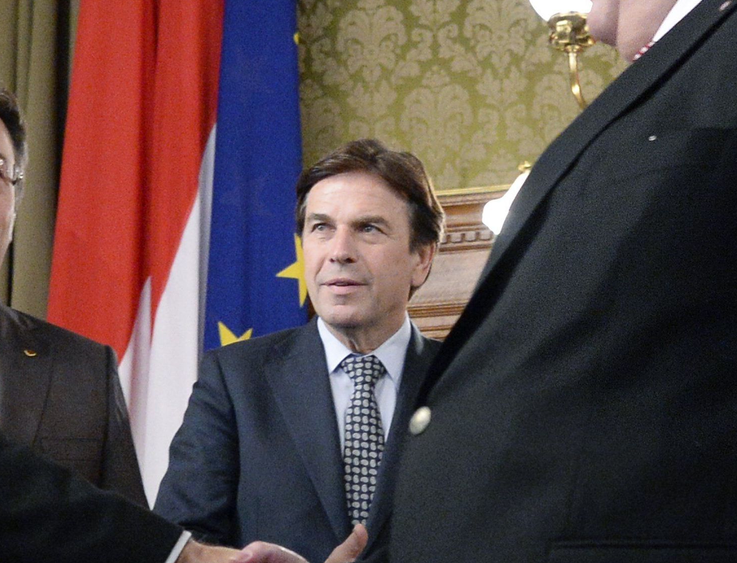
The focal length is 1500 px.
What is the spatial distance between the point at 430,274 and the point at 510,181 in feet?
1.55

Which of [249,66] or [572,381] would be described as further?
[249,66]

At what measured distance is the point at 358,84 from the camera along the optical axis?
491cm

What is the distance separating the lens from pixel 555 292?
4.43ft

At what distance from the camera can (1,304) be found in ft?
9.18

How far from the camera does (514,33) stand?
15.9 feet

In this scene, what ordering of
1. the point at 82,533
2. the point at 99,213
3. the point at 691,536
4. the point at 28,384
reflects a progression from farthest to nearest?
the point at 99,213, the point at 28,384, the point at 82,533, the point at 691,536

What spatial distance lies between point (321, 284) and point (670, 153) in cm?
179

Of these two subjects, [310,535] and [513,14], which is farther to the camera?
[513,14]

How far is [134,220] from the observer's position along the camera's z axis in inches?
176

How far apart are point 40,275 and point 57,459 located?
2.01 meters

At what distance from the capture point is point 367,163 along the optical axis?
3.25m

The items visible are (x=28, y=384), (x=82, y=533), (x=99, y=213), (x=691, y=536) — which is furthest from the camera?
(x=99, y=213)

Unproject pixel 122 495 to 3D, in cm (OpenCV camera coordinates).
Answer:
(-37, 32, 223)

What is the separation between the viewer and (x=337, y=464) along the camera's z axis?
9.17ft

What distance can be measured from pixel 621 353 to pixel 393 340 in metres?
1.82

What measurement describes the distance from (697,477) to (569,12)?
8.59ft

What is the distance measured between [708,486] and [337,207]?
2.03m

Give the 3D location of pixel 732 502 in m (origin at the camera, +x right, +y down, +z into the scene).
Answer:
(0.30, 0.18, 1.23)

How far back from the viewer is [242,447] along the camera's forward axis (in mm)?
2866

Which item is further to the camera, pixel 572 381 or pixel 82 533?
pixel 82 533

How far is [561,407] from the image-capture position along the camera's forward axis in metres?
1.30

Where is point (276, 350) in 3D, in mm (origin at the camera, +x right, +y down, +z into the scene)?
(-190, 141, 3071)
